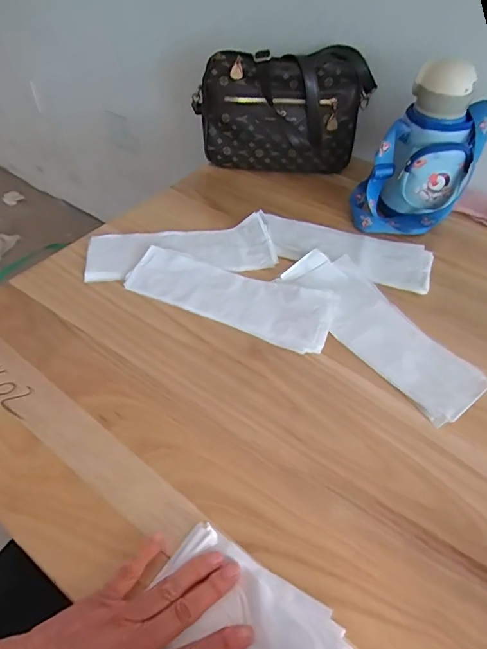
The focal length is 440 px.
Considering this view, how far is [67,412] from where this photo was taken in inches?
17.29

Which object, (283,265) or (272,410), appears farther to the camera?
(283,265)

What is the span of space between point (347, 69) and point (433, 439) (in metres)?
0.536

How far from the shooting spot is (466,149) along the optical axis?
0.579m

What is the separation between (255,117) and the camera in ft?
2.265

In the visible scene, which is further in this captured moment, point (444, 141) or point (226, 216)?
point (226, 216)

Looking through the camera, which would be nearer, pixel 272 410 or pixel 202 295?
pixel 272 410

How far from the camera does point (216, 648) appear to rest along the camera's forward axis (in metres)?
0.304

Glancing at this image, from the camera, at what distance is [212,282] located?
1.859 ft

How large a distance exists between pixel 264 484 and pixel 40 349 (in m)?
0.291

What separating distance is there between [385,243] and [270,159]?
0.246m

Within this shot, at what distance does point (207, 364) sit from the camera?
47.9 cm

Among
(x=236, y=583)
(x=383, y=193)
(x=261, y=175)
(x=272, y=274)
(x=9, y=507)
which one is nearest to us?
(x=236, y=583)

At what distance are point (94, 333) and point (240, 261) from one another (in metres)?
0.210

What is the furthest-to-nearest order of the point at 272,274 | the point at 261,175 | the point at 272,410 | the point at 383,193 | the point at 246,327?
the point at 261,175 → the point at 383,193 → the point at 272,274 → the point at 246,327 → the point at 272,410

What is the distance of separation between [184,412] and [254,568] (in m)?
0.157

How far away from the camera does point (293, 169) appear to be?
745mm

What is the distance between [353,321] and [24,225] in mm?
1308

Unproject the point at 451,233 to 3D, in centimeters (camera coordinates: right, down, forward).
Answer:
(31.2, -13.6, 66.0)

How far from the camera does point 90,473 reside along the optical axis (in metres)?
0.402

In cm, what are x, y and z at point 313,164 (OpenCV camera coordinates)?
(11.8, -26.9, 74.0)

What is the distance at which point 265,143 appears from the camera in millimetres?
709

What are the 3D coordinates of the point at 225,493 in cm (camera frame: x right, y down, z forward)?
(-1.6, 15.3, 39.8)
